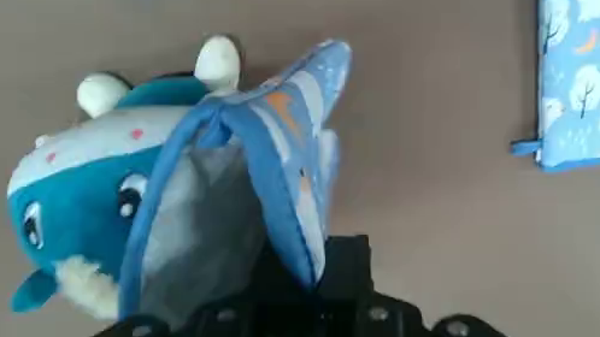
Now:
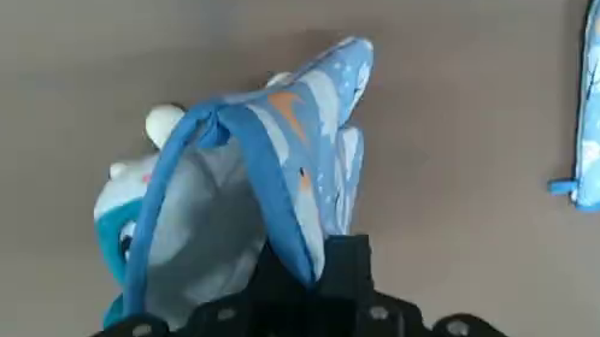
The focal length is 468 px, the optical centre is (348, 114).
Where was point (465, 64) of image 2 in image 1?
[411, 20]
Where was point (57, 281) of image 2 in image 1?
[12, 255]
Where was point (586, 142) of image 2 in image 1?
[546, 100]
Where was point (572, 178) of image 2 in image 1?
[536, 138]
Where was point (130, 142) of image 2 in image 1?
[68, 113]
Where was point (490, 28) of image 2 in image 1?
out of view
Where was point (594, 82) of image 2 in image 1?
[551, 35]
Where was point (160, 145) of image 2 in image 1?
[95, 115]
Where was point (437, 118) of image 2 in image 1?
[386, 79]
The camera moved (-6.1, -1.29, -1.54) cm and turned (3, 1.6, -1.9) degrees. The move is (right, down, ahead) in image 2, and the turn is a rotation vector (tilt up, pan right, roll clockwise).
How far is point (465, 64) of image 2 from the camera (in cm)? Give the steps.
Match in image 1: (411, 20)
Lens distortion: small
Corrected for the turn = (411, 20) rotated by (-3, -1.6, 1.9) degrees = (400, 47)
Disparity in x = 400 − 465 = -65 px
Pixels from centre = 400 − 348 = 52 px
Depth = (focal length × move right − pixels from centre × move ahead) ÷ disparity = (468 × (-6.1) − 52 × (-1.54)) ÷ (-65) = (-2854.8 − (-80.08)) ÷ (-65) = -2774.72 ÷ (-65) = 42.7 cm
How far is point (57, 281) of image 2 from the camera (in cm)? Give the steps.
Match in image 1: (12, 255)
Lens distortion: small
Corrected for the turn = (12, 255) rotated by (-3, -1.6, 1.9) degrees = (-19, 274)
Disparity in x = -19 − 57 = -76 px
Pixels from centre = -19 − 348 = -367 px
Depth = (focal length × move right − pixels from centre × move ahead) ÷ disparity = (468 × (-6.1) − (-367) × (-1.54)) ÷ (-76) = (-2854.8 − 565.18) ÷ (-76) = -3419.98 ÷ (-76) = 45.0 cm
